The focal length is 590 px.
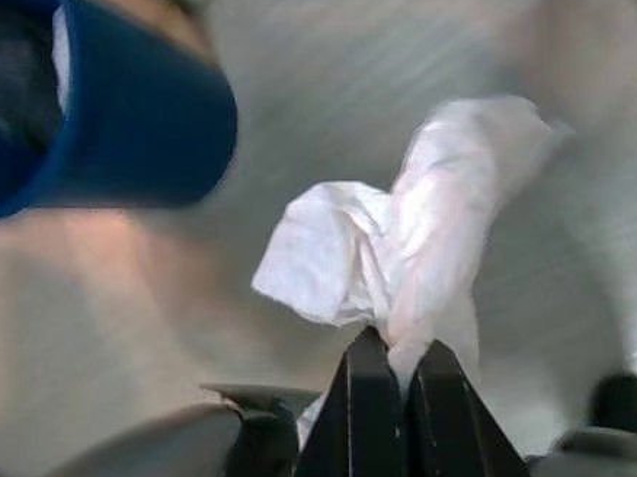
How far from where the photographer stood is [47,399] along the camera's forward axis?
0.960 metres

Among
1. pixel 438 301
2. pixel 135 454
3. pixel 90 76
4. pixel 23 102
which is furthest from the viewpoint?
pixel 23 102

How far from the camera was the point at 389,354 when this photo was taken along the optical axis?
87mm

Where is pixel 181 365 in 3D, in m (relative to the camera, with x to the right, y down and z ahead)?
(-0.185, 0.171, 0.790)

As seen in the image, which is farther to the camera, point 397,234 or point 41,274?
point 41,274

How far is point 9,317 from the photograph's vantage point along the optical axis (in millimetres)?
1023

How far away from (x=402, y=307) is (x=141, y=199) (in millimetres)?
715

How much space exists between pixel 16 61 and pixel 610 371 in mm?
762

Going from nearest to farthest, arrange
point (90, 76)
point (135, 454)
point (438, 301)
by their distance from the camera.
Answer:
1. point (438, 301)
2. point (135, 454)
3. point (90, 76)

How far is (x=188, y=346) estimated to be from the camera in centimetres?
78.5

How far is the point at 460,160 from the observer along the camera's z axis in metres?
0.107

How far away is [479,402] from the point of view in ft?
0.260

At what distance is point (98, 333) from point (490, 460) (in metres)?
0.905

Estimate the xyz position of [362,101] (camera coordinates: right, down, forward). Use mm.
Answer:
(51, -156, 673)

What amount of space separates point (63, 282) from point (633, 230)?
812 millimetres

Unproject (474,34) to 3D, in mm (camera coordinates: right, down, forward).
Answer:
(162, -211, 608)

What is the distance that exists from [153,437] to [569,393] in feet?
1.362

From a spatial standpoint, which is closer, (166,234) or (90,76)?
(90,76)

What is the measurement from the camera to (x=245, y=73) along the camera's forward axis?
0.756m

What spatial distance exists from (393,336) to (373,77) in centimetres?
60.9

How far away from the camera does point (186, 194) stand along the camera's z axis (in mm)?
804

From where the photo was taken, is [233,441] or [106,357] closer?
[233,441]

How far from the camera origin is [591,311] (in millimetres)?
539
